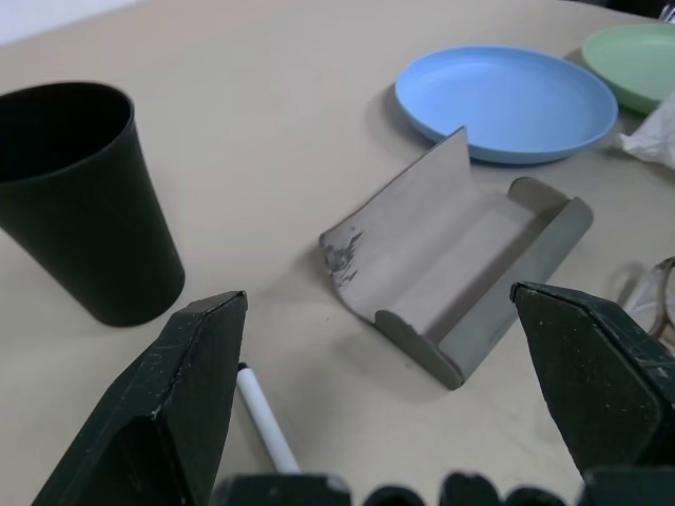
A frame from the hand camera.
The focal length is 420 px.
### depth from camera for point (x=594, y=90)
14.5 inches.

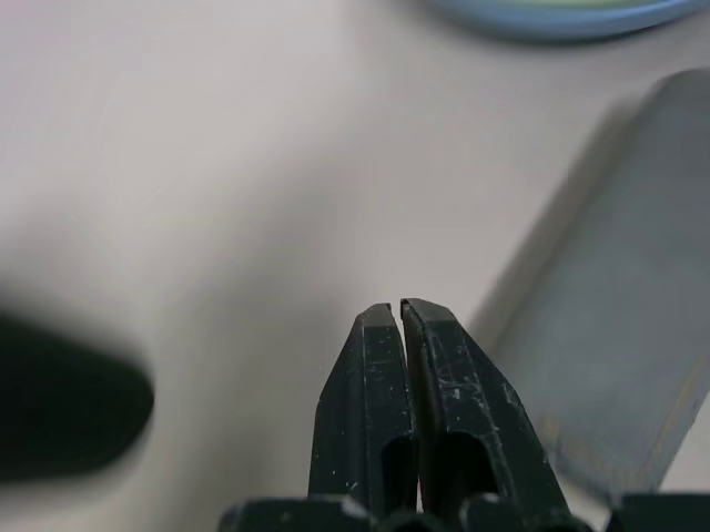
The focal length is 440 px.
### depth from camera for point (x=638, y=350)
4.9 inches.

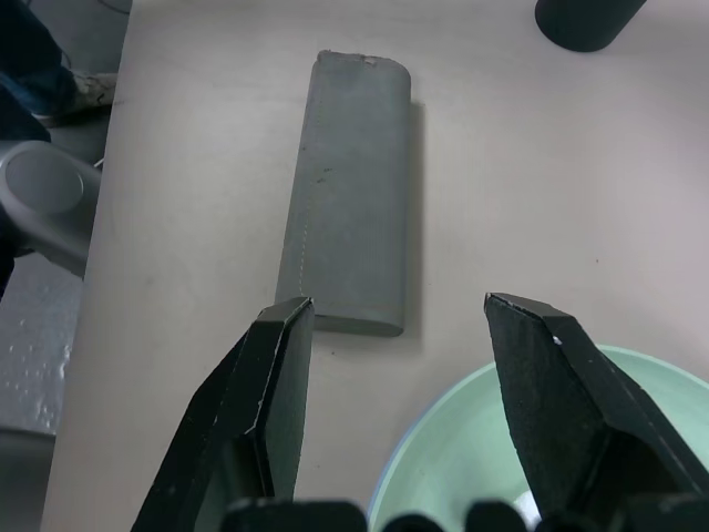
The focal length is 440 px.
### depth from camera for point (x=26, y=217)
12.6 inches.

